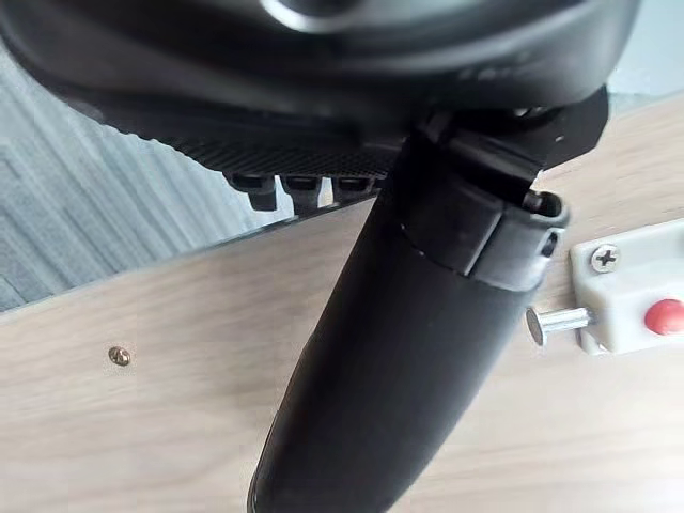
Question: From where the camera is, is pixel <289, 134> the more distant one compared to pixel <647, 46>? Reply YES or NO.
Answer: NO.

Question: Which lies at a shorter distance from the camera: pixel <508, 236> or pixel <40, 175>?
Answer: pixel <508, 236>

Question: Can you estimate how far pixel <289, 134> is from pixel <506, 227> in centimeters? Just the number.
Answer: 3.7

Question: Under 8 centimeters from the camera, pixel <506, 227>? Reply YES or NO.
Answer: YES.

